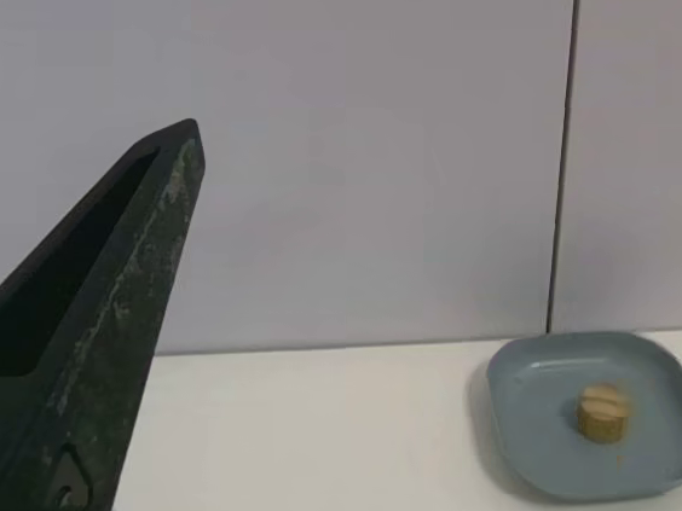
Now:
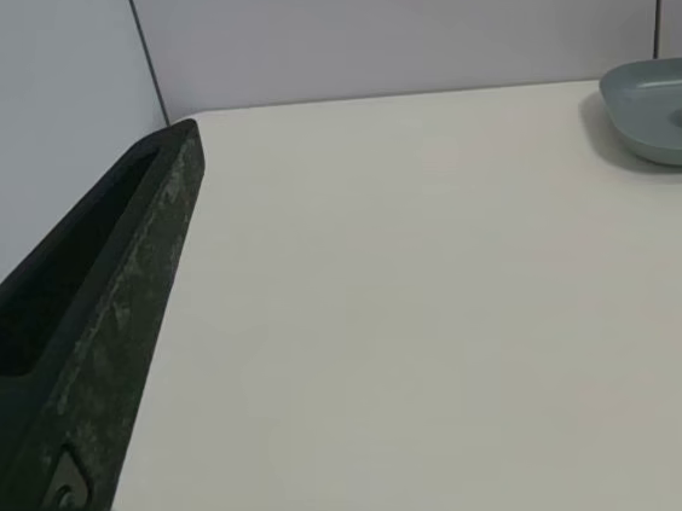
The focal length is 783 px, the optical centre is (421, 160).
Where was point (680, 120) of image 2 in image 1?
[572, 419]
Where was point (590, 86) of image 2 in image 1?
[478, 354]
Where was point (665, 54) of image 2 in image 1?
[558, 327]
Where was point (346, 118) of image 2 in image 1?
[209, 384]
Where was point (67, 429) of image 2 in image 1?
on the gripper
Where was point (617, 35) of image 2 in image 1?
[508, 299]
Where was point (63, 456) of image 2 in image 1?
on the gripper
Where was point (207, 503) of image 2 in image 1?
out of view
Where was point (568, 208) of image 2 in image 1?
out of view
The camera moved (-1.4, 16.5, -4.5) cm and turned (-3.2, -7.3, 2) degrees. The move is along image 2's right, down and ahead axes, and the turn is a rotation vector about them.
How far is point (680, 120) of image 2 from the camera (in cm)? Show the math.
In image 1: (572, 419)
Lens distortion: small
Without the rotation = (572, 419) rotated by (3.2, 7.3, -2) degrees = (684, 372)
Disparity in y = 372 - 120 = 252 px
Pixels from centre = 372 - 160 = 212 px
Depth = (focal length * move down - pixels from centre * move ahead) / disparity = (783 * 16.5 - 212 * (-4.5)) / 252 = (12919.5 - (-954)) / 252 = 13873.5 / 252 = 55.1 cm
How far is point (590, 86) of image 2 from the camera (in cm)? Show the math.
In image 1: (478, 354)
Lens distortion: small
Without the rotation = (478, 354) rotated by (3.2, 7.3, -2) degrees = (585, 307)
Disparity in y = 307 - 86 = 221 px
Pixels from centre = 307 - 160 = 147 px
Depth = (focal length * move down - pixels from centre * move ahead) / disparity = (783 * 16.5 - 147 * (-4.5)) / 221 = (12919.5 - (-661.5)) / 221 = 13581 / 221 = 61.5 cm
